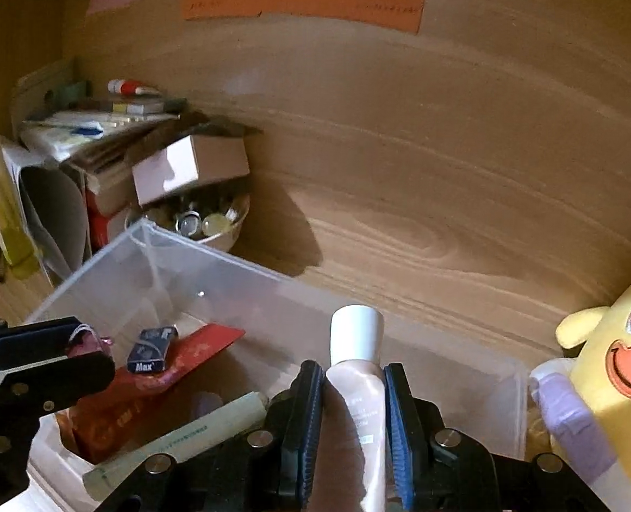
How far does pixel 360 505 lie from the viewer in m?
0.076

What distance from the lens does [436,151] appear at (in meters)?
0.217

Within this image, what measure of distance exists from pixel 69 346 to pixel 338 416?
13.5 cm

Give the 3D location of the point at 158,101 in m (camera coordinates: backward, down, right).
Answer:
(-0.260, -0.143, -0.144)

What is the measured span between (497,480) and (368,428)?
43mm

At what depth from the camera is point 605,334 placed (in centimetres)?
15.2

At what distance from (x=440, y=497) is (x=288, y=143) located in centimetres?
25.9

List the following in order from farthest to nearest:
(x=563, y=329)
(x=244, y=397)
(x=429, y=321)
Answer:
(x=429, y=321), (x=563, y=329), (x=244, y=397)

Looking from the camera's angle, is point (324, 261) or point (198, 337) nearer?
point (198, 337)

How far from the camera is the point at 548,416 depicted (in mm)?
142

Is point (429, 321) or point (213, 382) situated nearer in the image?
point (213, 382)

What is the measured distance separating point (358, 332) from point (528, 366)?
235mm

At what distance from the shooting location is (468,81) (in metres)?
0.181

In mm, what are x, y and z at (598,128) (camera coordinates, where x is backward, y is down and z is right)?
(-149, -91, 179)

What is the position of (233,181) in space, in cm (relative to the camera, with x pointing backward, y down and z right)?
(-28.8, -6.7, -7.3)

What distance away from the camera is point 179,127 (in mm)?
232

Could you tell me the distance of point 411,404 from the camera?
3.47 inches

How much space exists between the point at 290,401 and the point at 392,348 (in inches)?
3.82

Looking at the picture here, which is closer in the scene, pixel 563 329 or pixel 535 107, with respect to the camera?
pixel 535 107

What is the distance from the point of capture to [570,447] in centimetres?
11.5

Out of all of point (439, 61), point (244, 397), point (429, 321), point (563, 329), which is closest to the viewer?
point (244, 397)

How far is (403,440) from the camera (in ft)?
0.245

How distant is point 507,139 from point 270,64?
182mm
